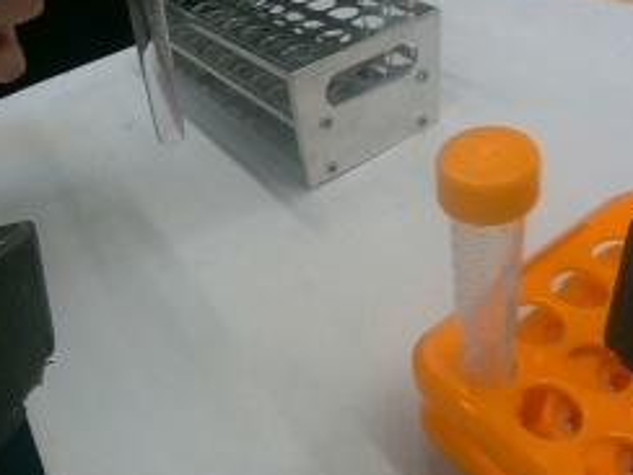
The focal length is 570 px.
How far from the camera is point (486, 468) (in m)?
0.176

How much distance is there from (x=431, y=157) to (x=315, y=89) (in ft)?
0.283

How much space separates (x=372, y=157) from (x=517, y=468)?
0.225 metres

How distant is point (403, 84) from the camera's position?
13.09 inches

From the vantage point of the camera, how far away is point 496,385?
0.553 feet

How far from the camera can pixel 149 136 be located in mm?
410

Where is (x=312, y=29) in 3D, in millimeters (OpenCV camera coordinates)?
(-3, -118, 321)

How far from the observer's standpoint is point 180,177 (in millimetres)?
365

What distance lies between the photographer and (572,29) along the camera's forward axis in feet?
1.415

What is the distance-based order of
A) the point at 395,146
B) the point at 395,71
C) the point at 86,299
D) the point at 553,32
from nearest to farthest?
1. the point at 86,299
2. the point at 395,71
3. the point at 395,146
4. the point at 553,32

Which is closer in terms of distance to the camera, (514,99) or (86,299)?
(86,299)

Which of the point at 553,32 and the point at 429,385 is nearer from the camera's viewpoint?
the point at 429,385

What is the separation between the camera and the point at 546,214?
29.1 centimetres

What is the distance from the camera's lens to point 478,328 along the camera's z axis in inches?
5.92

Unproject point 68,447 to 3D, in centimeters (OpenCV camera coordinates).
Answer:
(-10.4, 8.8, 22.9)

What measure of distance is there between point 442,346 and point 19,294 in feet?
0.447

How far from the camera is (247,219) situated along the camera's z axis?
0.323 meters

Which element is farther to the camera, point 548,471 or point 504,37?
point 504,37

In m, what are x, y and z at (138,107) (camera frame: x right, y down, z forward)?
(-0.142, -0.104, 0.444)

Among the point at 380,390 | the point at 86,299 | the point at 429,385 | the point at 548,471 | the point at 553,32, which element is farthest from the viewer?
the point at 553,32

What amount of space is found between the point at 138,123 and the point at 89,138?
1.54 inches

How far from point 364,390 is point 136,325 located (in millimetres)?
119

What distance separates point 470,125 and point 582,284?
18.5 cm
